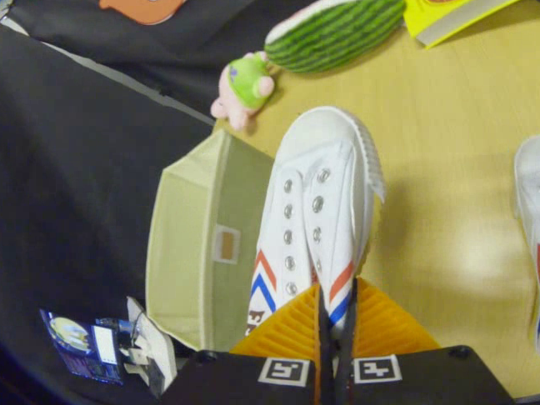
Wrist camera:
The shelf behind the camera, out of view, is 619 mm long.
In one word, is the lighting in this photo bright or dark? Bright
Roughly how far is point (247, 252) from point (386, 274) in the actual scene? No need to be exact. 16 cm
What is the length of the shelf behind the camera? The shelf is 619 mm long.
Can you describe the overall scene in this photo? A gripper with orange fingers reaches toward a white sneaker with red and blue stripes on a light wood surface. A beige fabric bin sits beside the shoe, and a small pink and green plush toy and a watermelon-patterned item lie beyond it. Dark fabric covers much of the left side, and part of another shoe shows at the right edge.
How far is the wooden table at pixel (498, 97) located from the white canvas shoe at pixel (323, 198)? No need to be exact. 30 cm
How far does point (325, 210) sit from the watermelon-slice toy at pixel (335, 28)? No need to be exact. 39 cm
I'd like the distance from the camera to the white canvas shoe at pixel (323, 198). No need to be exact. 14 cm
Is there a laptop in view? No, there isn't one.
